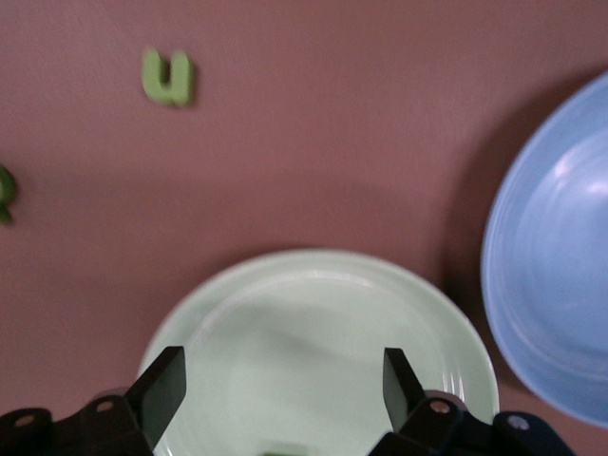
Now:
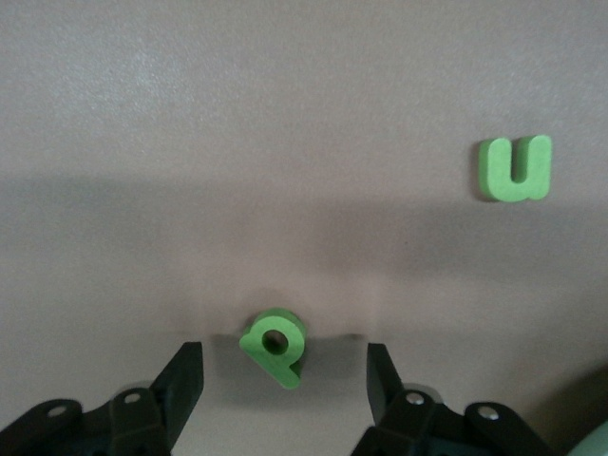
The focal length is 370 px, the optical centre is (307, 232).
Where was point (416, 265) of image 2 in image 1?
[101, 146]
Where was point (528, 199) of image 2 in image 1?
[173, 102]
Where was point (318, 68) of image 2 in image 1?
out of view
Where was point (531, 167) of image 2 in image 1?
[174, 79]
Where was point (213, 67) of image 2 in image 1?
out of view
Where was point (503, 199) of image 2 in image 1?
[155, 99]
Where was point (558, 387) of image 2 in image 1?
[208, 265]
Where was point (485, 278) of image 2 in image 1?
[153, 166]
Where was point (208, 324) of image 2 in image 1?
out of view
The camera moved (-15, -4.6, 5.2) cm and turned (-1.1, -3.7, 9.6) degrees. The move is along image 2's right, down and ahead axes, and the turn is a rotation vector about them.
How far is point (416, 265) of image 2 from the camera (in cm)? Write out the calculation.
Same point in image 1: (101, 146)
Lens distortion: small
Without the rotation = (101, 146) rotated by (1.1, 3.7, -9.6) degrees = (119, 174)
Disparity in x = 119 − 416 = -297 px
Pixels from centre = 119 − 307 = -188 px
Depth = (focal length × move right − pixels from centre × move ahead) / disparity = (370 × (-15) − (-188) × 5.2) / (-297) = (-5550 − (-977.6)) / (-297) = -4572.4 / (-297) = 15.4 cm
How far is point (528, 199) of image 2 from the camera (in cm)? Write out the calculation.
Same point in image 1: (173, 102)
Lens distortion: small
Without the rotation = (173, 102) rotated by (1.1, 3.7, -9.6) degrees = (179, 119)
Disparity in x = 179 − 528 = -349 px
Pixels from centre = 179 − 307 = -128 px
Depth = (focal length × move right − pixels from centre × move ahead) / disparity = (370 × (-15) − (-128) × 5.2) / (-349) = (-5550 − (-665.6)) / (-349) = -4884.4 / (-349) = 14.0 cm
